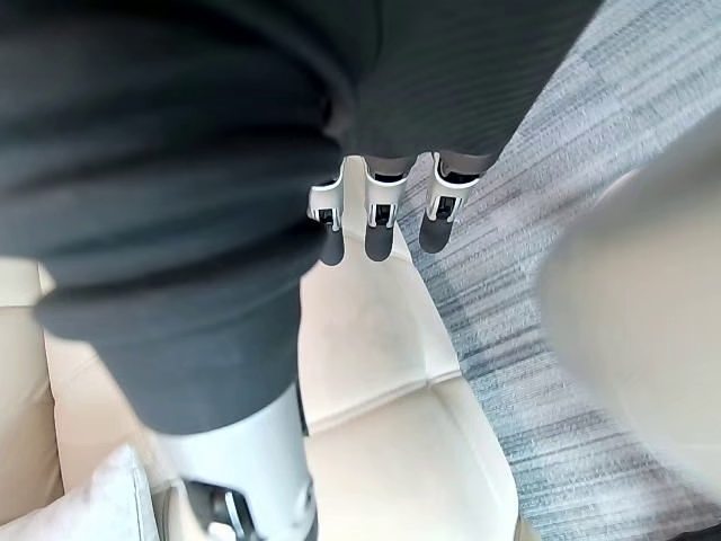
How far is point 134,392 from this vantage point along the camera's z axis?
6.6 cm

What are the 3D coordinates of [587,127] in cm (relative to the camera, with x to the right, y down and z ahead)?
(40.1, -26.7, 58.0)

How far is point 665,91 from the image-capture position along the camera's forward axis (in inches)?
20.69

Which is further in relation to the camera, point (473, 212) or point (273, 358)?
point (473, 212)

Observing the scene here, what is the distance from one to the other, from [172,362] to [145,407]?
15 millimetres

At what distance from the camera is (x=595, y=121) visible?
57.4 cm

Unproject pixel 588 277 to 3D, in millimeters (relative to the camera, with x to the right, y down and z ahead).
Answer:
(89, -2, 128)

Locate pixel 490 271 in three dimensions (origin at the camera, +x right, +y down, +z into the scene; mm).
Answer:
(268, -26, 660)

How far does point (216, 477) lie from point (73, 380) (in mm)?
638

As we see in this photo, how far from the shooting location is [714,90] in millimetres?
494

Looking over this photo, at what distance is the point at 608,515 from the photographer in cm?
54.2

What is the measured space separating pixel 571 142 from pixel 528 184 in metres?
0.091

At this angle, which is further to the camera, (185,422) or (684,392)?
(684,392)

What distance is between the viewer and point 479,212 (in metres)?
0.675

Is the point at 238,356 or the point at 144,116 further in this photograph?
the point at 238,356

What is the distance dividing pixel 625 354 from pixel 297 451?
0.119 meters

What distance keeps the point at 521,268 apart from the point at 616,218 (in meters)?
0.558

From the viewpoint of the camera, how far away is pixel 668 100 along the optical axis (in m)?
0.523

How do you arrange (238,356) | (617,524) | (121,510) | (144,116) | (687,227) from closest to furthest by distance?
(144,116) → (238,356) → (687,227) → (121,510) → (617,524)

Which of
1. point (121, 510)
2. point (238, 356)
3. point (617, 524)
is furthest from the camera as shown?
point (617, 524)

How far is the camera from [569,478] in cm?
57.4

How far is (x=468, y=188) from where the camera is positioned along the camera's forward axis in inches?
5.53

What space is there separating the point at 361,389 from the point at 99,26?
0.354m
